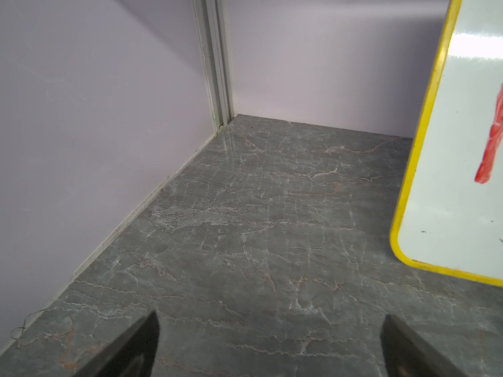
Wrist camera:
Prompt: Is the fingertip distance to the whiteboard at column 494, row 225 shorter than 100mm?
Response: no

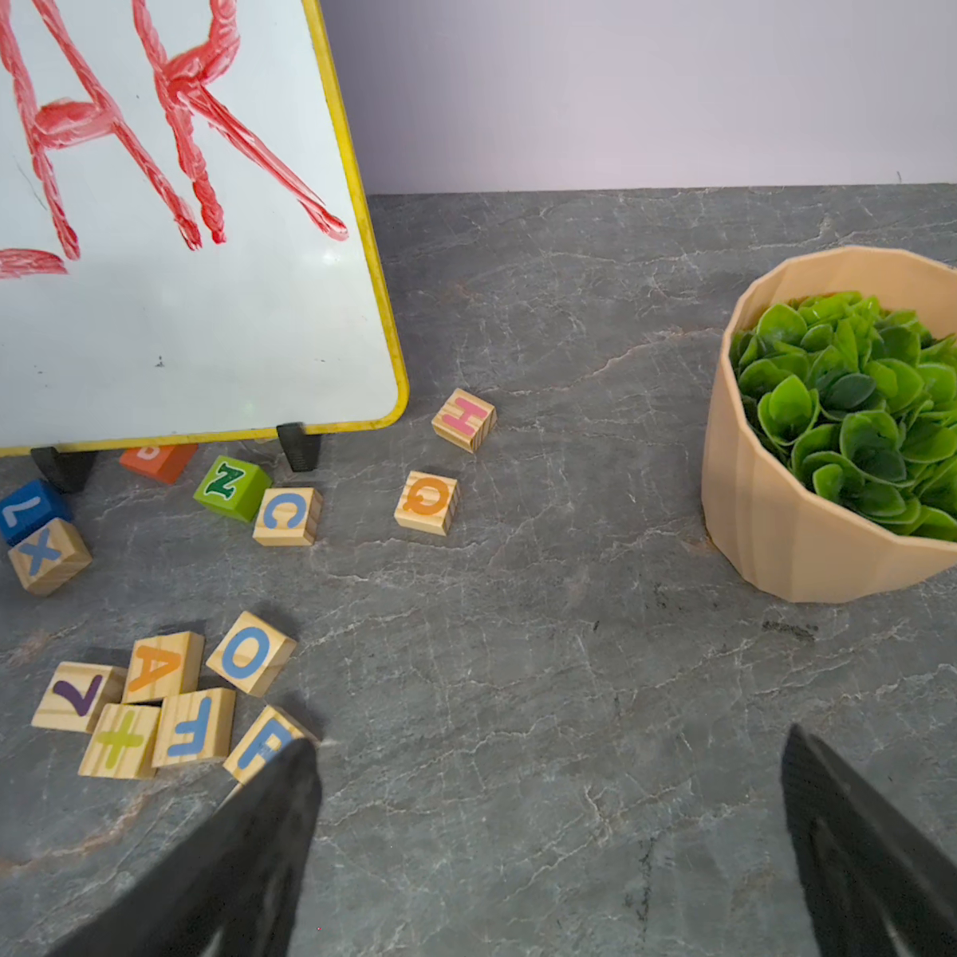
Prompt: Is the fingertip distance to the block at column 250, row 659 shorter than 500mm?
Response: yes

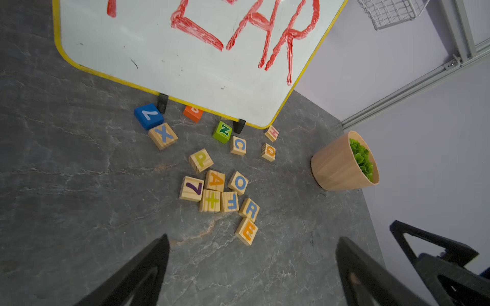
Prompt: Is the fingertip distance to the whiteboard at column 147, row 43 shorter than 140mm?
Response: no

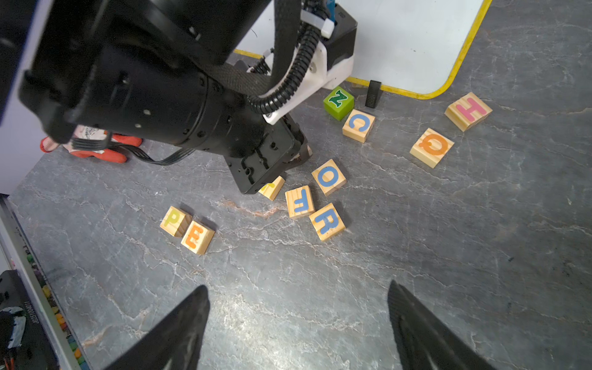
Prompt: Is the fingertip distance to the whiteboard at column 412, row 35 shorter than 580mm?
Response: yes

